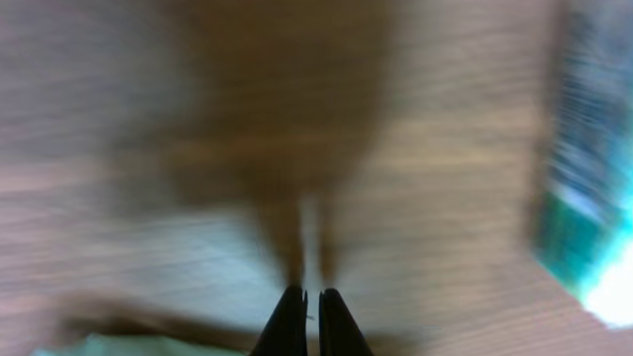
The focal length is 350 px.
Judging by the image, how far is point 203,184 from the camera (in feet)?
0.271

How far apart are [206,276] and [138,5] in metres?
0.067

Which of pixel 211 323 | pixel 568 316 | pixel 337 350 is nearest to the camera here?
pixel 337 350

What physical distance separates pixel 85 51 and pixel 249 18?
0.104 feet

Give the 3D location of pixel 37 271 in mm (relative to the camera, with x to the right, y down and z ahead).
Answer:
(-71, 24, 88)

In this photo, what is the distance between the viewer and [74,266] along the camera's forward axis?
8.9 cm

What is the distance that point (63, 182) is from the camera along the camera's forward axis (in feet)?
0.255

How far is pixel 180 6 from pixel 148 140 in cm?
2.9

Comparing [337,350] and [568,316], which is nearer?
[337,350]

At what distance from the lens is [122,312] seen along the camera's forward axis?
0.098m

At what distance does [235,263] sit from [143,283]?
1.00 inches

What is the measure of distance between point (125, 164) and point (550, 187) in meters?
0.111

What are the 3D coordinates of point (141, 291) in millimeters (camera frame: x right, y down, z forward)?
(-48, 31, 95)

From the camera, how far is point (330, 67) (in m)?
0.074

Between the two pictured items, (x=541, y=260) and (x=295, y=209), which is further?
(x=541, y=260)

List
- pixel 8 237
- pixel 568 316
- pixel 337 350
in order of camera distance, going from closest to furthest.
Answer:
1. pixel 337 350
2. pixel 8 237
3. pixel 568 316

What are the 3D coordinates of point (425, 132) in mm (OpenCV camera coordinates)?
(26, -11, 84)

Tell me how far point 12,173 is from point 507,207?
0.124 m

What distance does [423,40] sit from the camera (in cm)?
7.3

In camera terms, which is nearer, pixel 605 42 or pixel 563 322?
pixel 605 42

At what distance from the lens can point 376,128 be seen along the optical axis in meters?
0.082

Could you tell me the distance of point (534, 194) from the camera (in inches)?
3.83

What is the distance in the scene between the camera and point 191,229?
0.088 m
